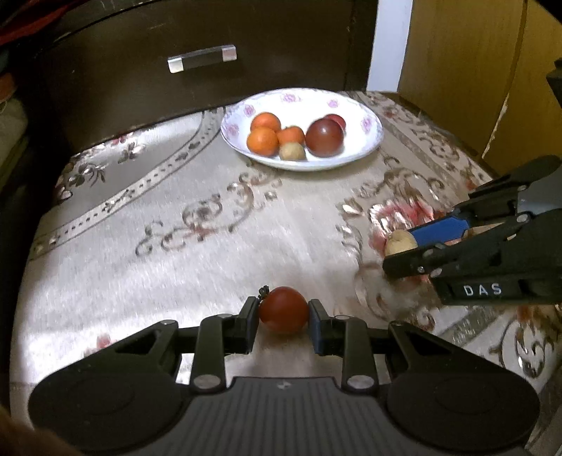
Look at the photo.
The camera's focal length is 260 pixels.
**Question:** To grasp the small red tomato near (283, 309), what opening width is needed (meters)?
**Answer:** Approximately 0.03 meters.

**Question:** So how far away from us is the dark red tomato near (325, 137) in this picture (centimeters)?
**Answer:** About 24 centimeters.

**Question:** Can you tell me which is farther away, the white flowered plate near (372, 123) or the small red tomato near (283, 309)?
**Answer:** Probably the white flowered plate.

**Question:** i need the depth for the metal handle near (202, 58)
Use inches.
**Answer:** Its depth is about 10 inches.

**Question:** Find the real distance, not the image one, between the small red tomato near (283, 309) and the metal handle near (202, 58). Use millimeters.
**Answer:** It's about 314 millimeters.

